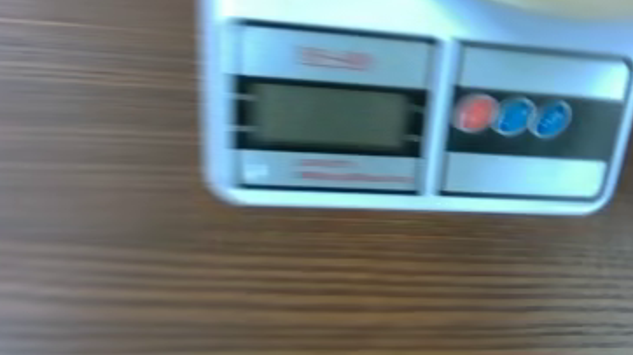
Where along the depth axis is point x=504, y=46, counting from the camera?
18.9 cm.
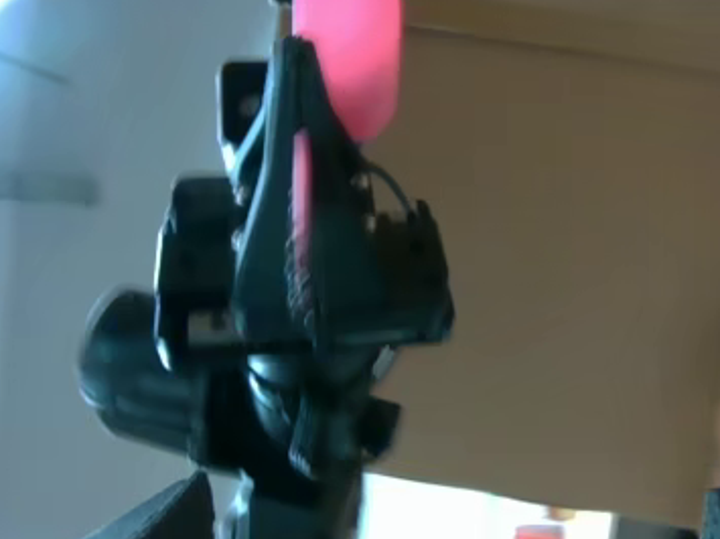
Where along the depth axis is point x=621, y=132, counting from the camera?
92.8 cm.
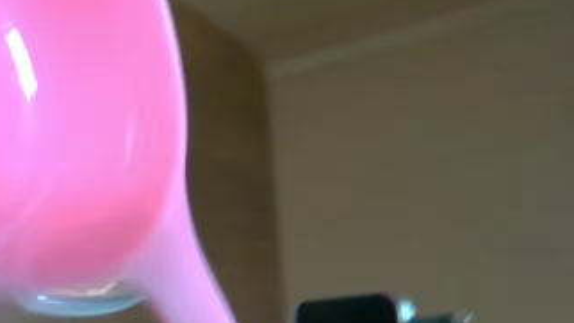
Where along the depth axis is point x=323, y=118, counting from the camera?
88.3 cm.
